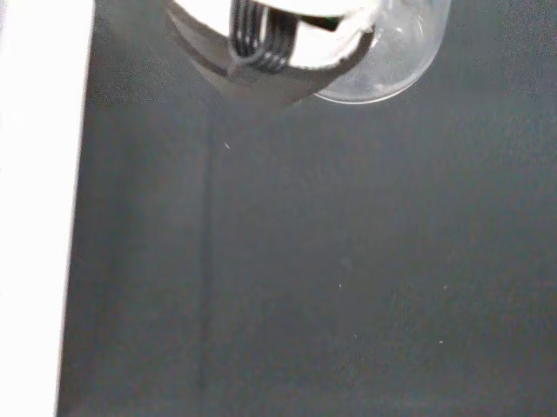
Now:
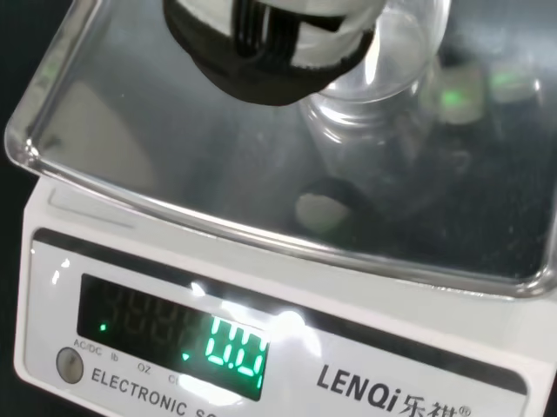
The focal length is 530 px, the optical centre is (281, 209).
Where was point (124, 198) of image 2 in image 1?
out of view
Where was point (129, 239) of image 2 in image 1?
out of view
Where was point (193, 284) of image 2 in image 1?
out of view
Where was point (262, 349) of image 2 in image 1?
out of view
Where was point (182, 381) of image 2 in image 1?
out of view
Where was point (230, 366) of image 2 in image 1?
out of view
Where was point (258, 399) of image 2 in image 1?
out of view
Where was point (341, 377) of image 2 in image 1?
out of view
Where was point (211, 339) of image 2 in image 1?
out of view
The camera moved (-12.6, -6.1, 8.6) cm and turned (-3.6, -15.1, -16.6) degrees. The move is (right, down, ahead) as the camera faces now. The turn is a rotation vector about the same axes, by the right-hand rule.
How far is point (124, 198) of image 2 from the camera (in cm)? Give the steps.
Match in image 1: out of view, so can't triangulate
Estimated depth ≈ 16.6 cm
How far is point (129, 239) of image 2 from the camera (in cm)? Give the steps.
Match in image 1: out of view, so can't triangulate
Estimated depth ≈ 19.0 cm
